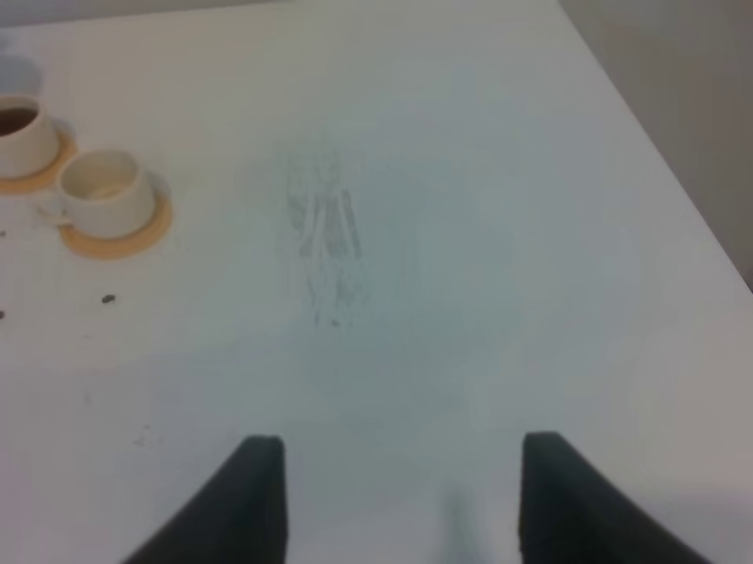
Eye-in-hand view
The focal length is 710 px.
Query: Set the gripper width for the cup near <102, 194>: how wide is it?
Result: 6.1 centimetres
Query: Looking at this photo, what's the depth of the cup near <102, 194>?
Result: 49.5 centimetres
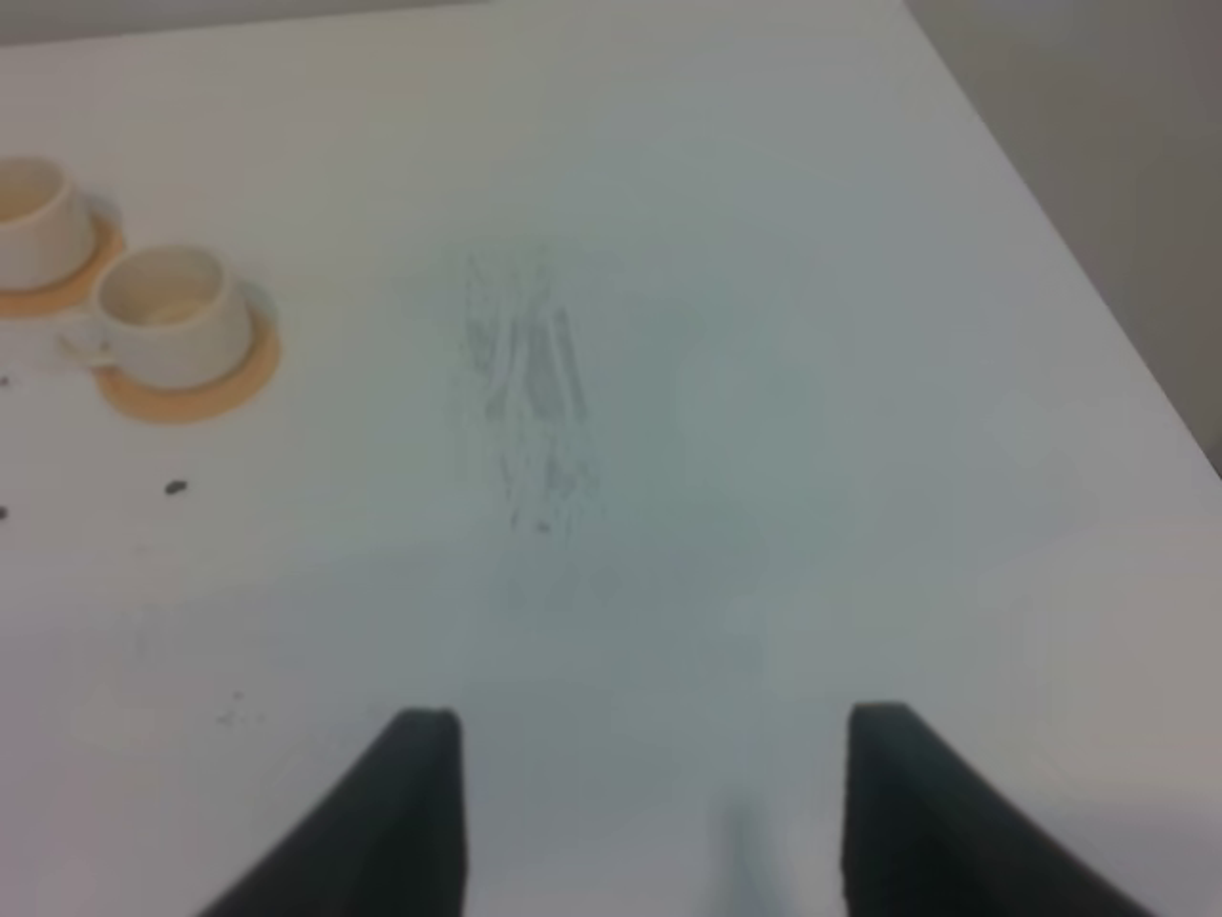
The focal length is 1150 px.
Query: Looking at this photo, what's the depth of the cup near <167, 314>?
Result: 49.5 centimetres
